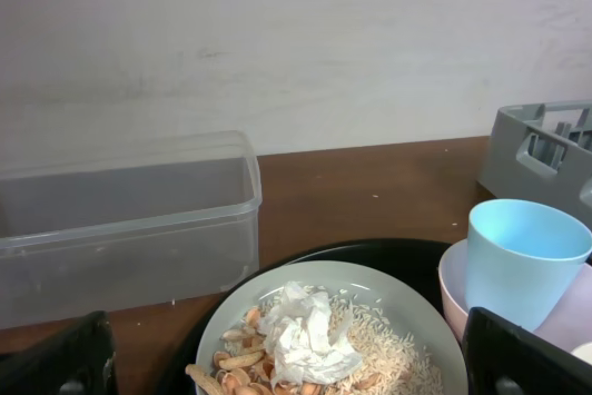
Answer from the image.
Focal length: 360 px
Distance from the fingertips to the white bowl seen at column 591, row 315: 11 in.
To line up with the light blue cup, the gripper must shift right.
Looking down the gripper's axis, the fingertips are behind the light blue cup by 6 in.
